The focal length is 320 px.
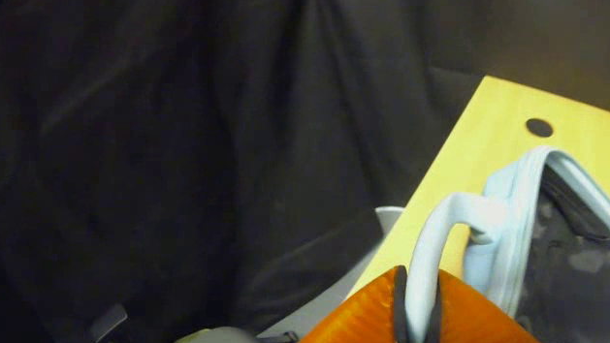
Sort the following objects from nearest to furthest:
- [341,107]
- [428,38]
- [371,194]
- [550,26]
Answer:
[550,26] < [428,38] < [341,107] < [371,194]

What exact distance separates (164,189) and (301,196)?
0.374 metres

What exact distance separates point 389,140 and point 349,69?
0.268m

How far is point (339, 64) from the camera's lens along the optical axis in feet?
2.358

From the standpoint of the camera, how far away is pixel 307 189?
82.4cm

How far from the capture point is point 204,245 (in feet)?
2.190

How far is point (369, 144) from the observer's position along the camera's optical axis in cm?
90.0

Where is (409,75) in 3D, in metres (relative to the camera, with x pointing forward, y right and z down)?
(0.676, 0.240, -0.263)

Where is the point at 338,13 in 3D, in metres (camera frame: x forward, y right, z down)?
(0.620, 0.050, -0.402)

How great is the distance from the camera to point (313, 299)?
960 millimetres

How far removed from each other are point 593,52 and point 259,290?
1.039 m

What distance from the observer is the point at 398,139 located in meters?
0.850

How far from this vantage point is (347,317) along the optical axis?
10.3 cm

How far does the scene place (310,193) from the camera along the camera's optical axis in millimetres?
836

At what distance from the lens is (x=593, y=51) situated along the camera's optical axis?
33.7 centimetres

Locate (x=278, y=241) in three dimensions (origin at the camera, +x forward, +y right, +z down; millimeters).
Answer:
(824, -80, 211)

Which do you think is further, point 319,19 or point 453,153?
point 319,19

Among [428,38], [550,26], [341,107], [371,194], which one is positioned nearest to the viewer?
[550,26]

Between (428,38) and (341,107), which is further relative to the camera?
(341,107)

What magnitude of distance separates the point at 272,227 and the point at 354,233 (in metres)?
0.347

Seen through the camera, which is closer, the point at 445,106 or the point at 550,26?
the point at 550,26

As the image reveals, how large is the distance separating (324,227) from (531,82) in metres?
0.719

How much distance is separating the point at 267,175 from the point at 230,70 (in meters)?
0.283
